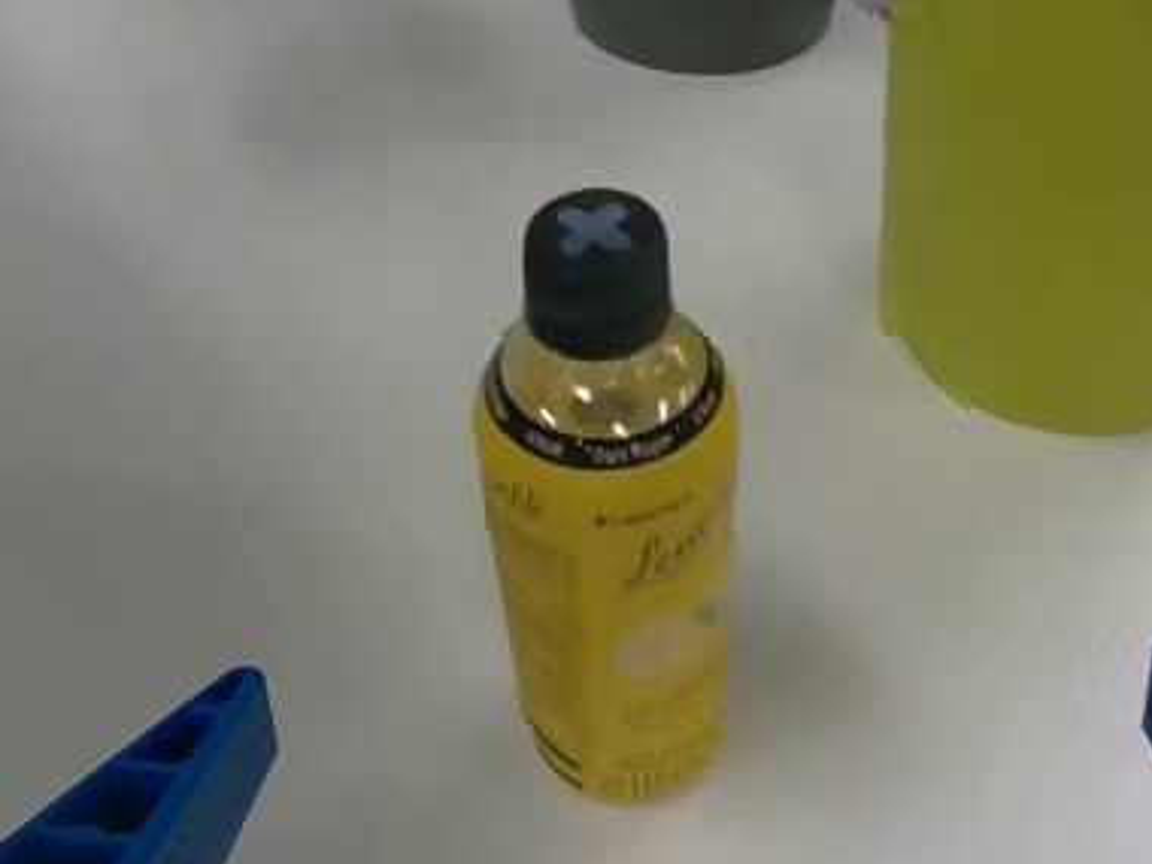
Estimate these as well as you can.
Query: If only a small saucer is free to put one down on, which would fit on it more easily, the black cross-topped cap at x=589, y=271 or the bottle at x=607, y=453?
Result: the black cross-topped cap
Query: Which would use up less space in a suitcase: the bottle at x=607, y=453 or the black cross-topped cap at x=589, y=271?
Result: the black cross-topped cap
